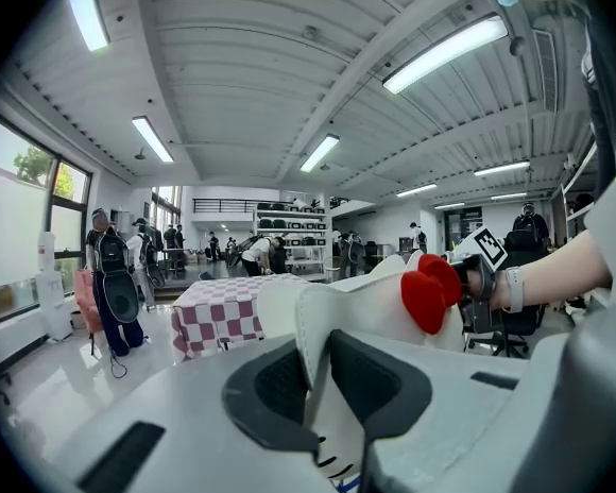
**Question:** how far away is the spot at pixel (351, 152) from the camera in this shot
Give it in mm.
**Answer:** 2999

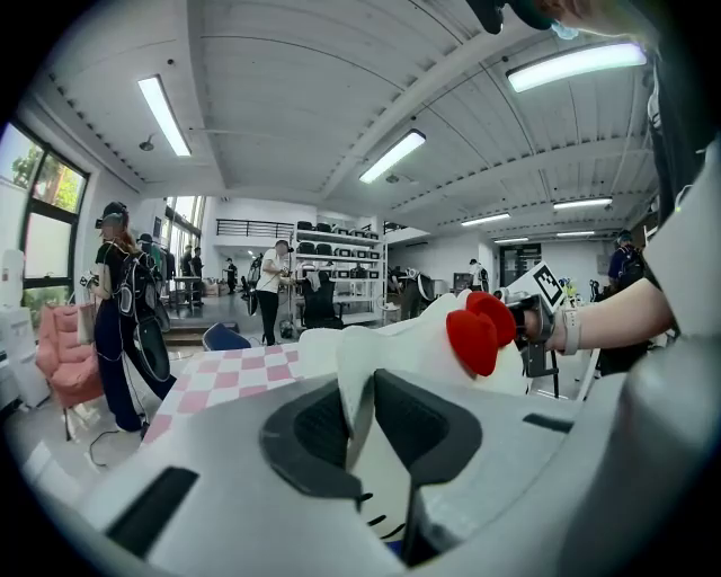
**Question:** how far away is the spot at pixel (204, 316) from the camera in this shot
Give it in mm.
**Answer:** 3122

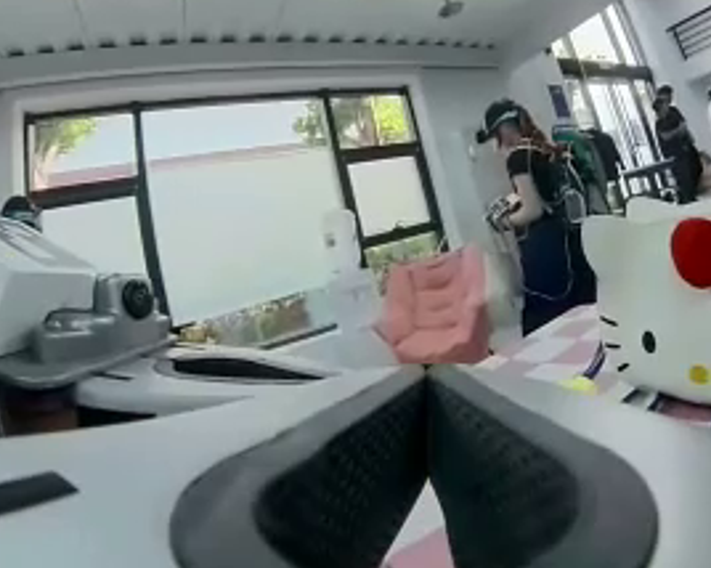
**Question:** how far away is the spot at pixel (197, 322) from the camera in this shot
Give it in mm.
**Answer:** 3415

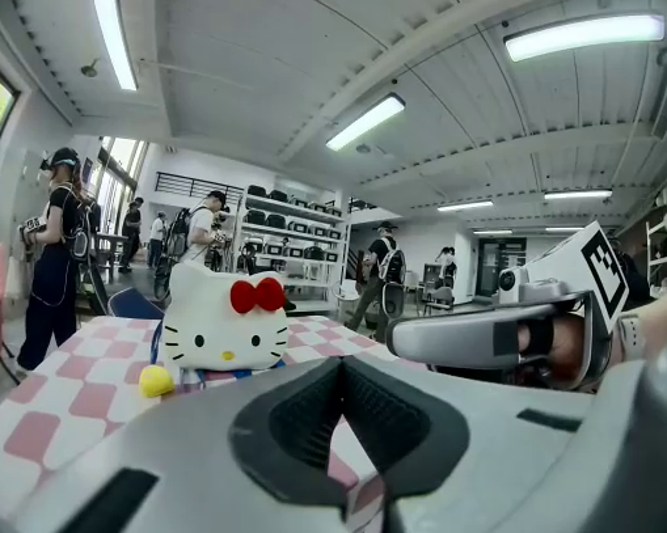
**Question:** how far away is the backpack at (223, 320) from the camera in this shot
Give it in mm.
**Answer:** 331

